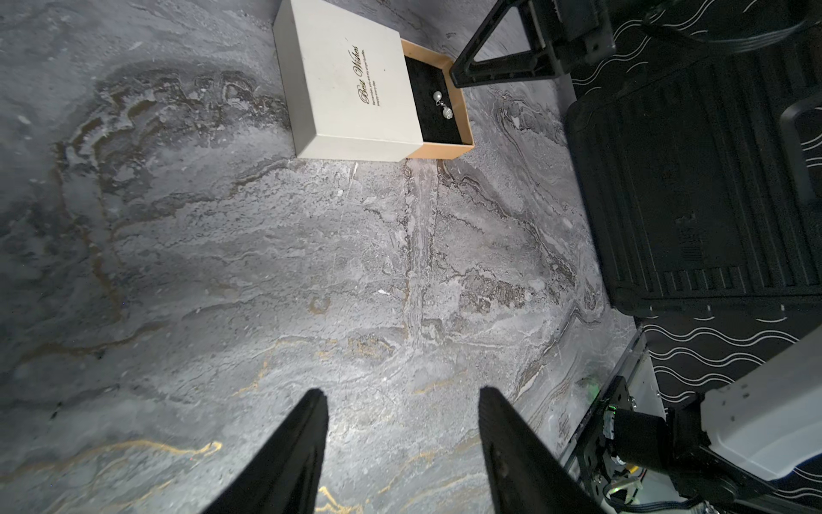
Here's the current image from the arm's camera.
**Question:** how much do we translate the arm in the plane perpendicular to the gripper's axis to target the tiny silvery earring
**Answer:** 3.2 centimetres right / 8.2 centimetres up

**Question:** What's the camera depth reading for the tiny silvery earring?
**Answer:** roughly 27.0 centimetres

